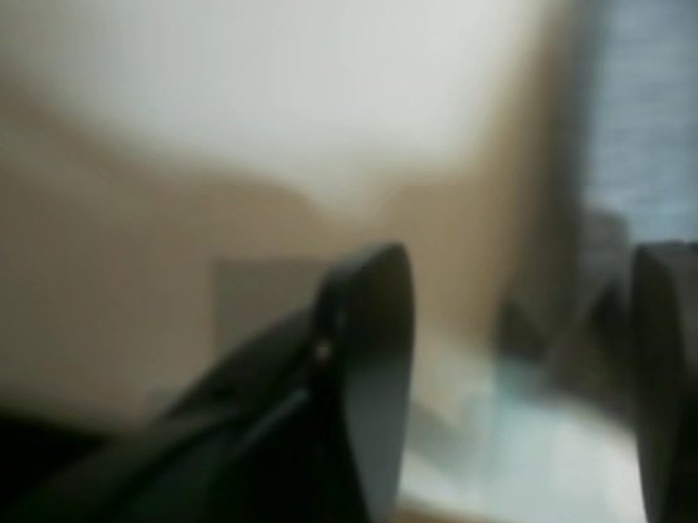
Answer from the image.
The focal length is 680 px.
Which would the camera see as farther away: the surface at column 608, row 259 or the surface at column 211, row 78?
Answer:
The surface at column 211, row 78
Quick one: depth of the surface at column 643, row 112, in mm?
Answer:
Approximately 148 millimeters
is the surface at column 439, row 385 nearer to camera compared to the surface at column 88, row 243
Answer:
Yes
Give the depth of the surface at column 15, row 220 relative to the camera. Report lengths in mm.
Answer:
Approximately 215 millimeters
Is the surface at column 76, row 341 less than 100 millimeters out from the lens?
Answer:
No
